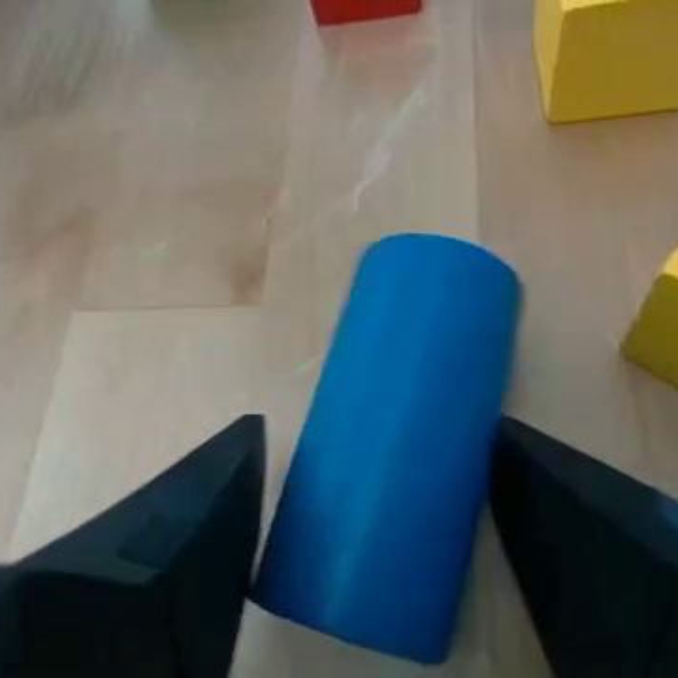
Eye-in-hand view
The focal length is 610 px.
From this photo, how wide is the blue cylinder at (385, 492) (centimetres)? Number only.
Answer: 2.8
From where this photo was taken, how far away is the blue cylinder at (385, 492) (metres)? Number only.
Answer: 0.084
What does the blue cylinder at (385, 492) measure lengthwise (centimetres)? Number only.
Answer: 6.1
